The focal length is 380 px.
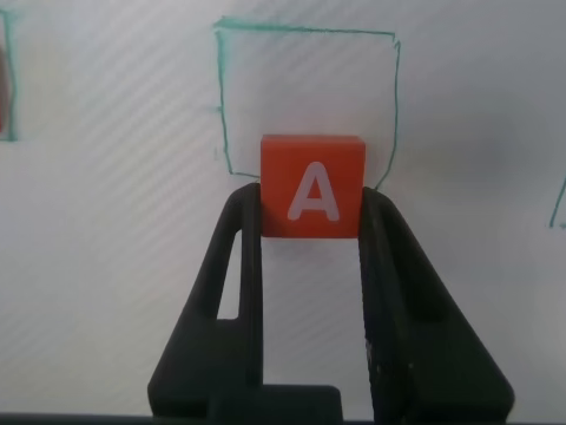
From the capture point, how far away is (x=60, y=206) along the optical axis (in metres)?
0.14

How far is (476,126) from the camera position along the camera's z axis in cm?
12.8

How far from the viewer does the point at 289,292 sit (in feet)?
0.49

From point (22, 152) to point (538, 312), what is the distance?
203 mm

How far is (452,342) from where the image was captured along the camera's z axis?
0.246ft

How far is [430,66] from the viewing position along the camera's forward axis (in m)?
0.12

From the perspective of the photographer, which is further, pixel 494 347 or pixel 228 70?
pixel 494 347

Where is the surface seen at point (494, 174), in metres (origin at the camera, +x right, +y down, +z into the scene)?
(0.074, -0.013, 0.134)

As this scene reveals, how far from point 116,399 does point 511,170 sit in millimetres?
185

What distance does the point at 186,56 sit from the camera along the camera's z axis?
0.397ft

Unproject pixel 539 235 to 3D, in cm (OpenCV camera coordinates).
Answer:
(9.5, 0.9, 14.1)

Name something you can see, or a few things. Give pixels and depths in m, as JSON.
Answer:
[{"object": "block", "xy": [313, 184], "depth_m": 0.112}, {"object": "white table", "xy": [117, 272], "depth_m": 0.146}, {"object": "teal square", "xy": [305, 82], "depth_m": 0.124}]

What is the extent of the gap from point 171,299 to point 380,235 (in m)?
0.09

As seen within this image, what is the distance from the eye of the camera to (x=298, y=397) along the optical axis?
0.06 metres

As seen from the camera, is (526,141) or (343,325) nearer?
(526,141)

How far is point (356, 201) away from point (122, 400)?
13.8 cm

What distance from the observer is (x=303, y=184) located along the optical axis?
0.11 metres
